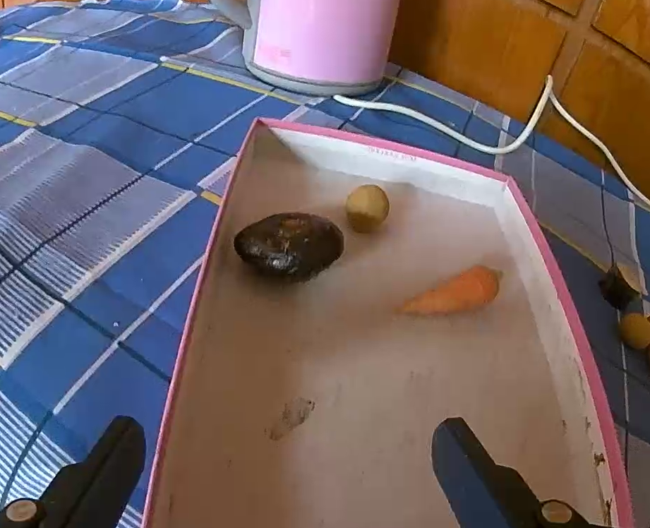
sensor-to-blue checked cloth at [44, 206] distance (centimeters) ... 22.1
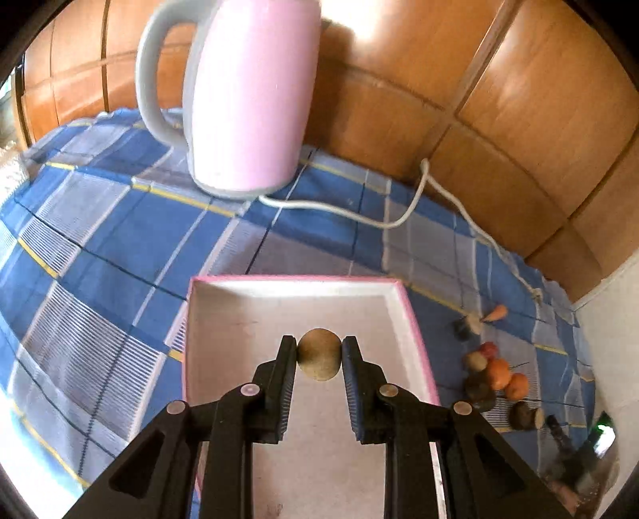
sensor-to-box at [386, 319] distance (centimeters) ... 23.5
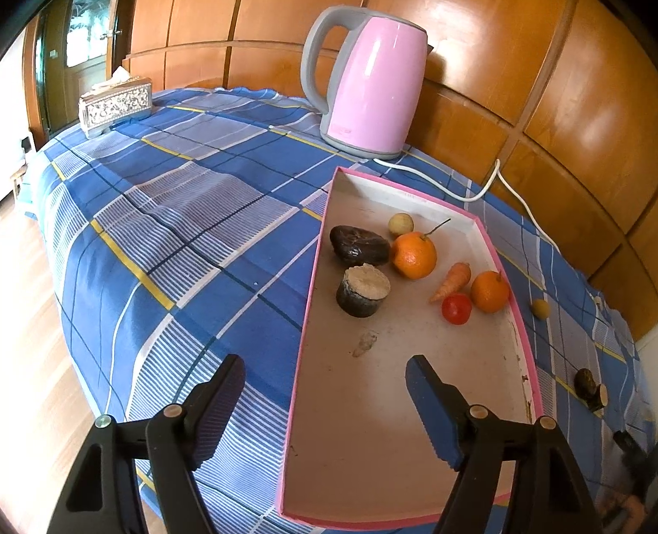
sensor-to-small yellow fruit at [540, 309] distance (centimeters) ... 25.1
